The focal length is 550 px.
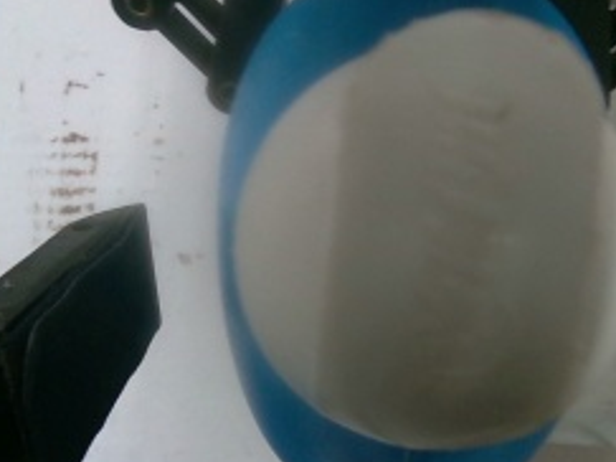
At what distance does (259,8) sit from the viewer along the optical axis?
10.6 cm

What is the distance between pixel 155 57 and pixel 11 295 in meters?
0.31

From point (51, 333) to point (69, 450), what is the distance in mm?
17

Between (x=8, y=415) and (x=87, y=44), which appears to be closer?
(x=8, y=415)

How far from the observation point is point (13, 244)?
364 mm

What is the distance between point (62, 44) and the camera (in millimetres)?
356

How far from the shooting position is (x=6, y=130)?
36.1 centimetres

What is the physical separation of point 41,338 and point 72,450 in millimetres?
18

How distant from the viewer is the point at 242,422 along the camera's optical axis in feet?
1.17

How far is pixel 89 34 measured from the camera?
354 millimetres

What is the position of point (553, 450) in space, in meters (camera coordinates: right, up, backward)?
(0.452, -0.403, -0.993)

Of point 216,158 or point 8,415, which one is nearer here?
point 8,415

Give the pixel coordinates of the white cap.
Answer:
(439,250)

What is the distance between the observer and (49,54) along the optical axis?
1.171 ft

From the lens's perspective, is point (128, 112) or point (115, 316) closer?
point (115, 316)

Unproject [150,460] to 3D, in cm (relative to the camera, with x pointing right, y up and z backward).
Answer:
(-9.9, -14.6, -36.2)

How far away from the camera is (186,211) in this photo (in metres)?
0.35

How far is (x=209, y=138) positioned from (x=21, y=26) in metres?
0.14
